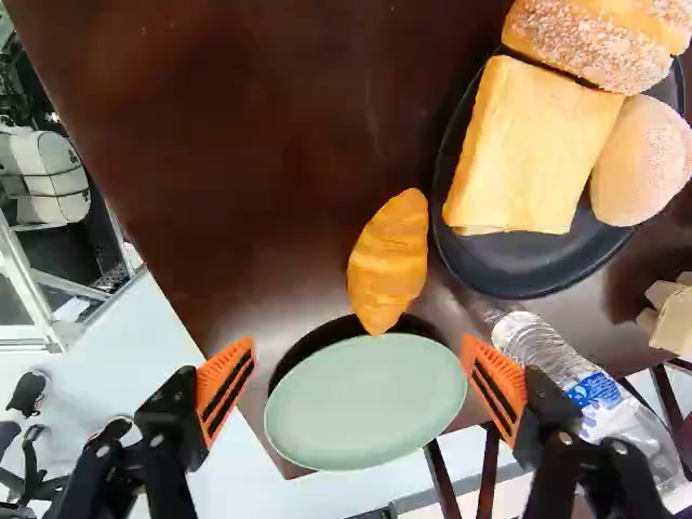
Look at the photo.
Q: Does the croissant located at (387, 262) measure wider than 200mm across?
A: No
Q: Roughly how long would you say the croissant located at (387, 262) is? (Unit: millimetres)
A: 121
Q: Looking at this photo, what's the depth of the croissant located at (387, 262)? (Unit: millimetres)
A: 205
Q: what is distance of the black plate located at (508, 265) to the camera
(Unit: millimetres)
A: 271
